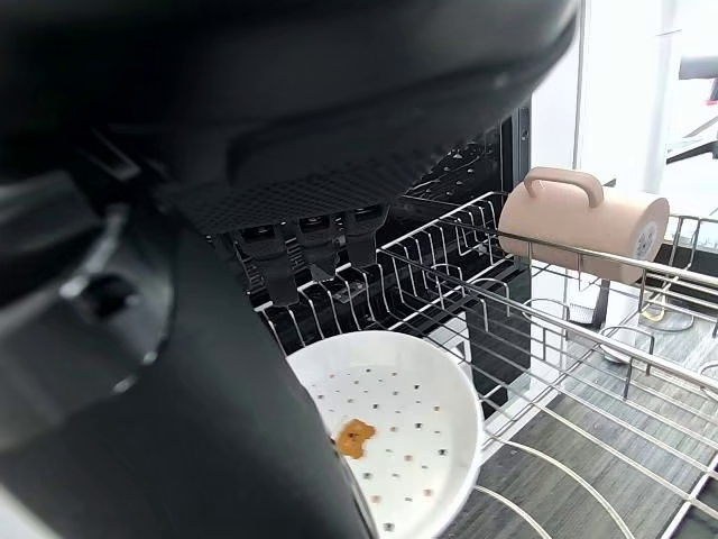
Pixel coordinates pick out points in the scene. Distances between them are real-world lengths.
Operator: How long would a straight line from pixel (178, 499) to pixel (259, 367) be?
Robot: 23 mm
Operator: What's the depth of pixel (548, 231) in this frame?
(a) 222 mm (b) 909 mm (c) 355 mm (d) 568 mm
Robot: (c)
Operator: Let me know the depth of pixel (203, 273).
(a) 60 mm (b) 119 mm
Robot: (a)
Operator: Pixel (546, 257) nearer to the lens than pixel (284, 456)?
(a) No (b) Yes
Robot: (a)
